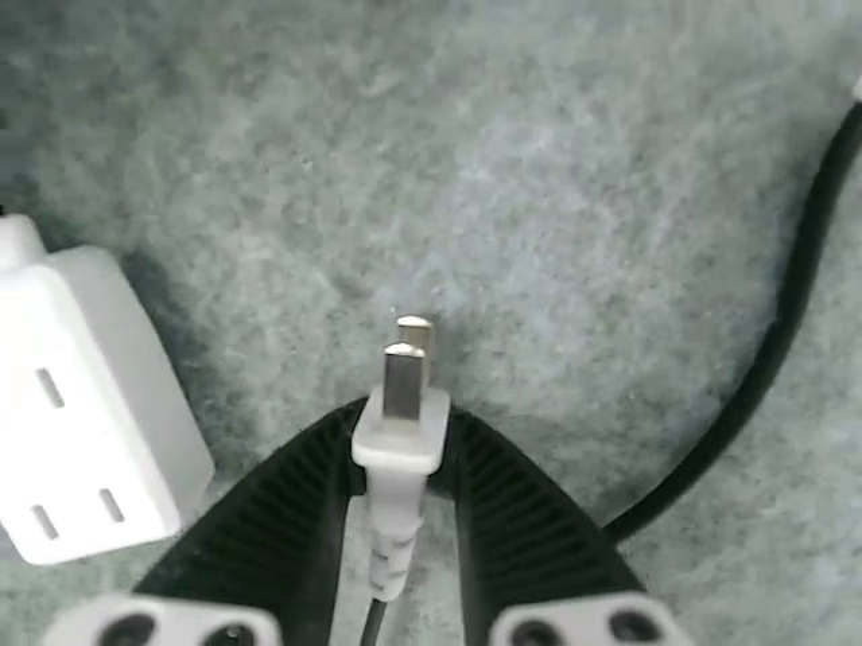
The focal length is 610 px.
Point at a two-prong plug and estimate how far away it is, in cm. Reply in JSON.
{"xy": [404, 390], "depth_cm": 10.5}
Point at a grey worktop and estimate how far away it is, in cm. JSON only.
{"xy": [606, 162], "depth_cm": 10.1}
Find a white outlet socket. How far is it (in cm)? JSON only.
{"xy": [84, 404], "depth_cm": 9.3}
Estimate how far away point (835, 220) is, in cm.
10.7
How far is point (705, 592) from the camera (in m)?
0.142
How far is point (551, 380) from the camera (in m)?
0.118
